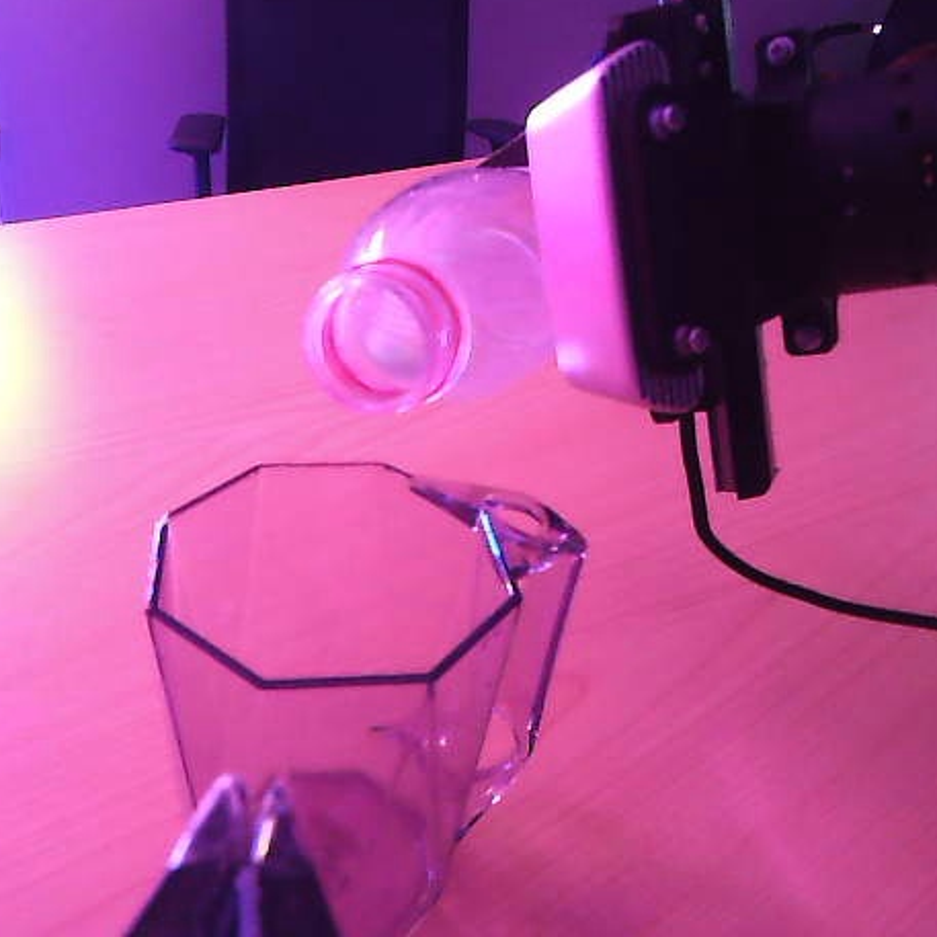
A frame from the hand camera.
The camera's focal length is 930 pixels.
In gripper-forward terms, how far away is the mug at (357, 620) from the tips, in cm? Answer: 13.1cm.
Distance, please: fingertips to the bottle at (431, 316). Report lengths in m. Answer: 0.129m.
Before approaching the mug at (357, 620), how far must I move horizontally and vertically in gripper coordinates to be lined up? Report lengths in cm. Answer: Right 1.1cm and down 8.2cm.
